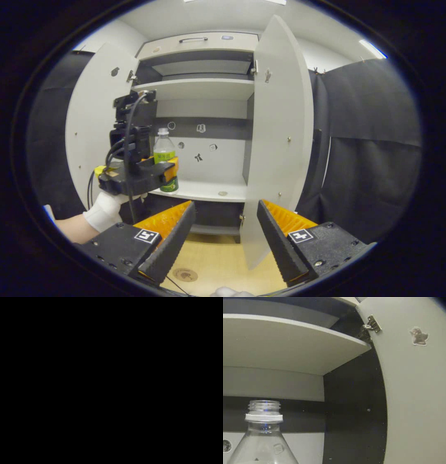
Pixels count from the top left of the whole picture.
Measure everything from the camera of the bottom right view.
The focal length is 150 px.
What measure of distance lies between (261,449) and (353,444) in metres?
0.33

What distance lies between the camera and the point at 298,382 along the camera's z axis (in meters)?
0.49

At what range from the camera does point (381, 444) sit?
29.5 cm

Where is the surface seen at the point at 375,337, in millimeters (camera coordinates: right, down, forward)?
(112, -120, 355)

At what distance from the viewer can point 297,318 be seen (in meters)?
0.45

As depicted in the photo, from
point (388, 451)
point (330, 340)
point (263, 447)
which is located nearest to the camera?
point (263, 447)

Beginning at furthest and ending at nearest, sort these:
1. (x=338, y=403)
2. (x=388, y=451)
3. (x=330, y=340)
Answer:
(x=338, y=403) > (x=330, y=340) > (x=388, y=451)

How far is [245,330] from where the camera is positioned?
0.25 m

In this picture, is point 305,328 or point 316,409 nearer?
point 305,328

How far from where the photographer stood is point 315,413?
48.7 cm

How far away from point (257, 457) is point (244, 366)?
0.40m

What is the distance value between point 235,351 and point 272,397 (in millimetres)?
188

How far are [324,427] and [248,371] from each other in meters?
0.33

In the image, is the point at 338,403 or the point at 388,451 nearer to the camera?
the point at 388,451

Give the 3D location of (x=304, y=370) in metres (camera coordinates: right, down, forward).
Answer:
(-0.097, -0.037, 0.501)

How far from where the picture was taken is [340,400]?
0.46m

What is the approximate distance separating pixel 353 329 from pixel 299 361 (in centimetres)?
19.5

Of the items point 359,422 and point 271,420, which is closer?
point 271,420

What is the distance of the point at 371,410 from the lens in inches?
13.80

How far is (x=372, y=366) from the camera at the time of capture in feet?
1.21

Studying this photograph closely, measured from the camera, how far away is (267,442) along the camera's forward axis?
0.09 metres

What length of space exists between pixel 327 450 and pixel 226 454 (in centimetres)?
32.1

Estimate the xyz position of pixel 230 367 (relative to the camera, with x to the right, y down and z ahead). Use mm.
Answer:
(-299, -61, 377)
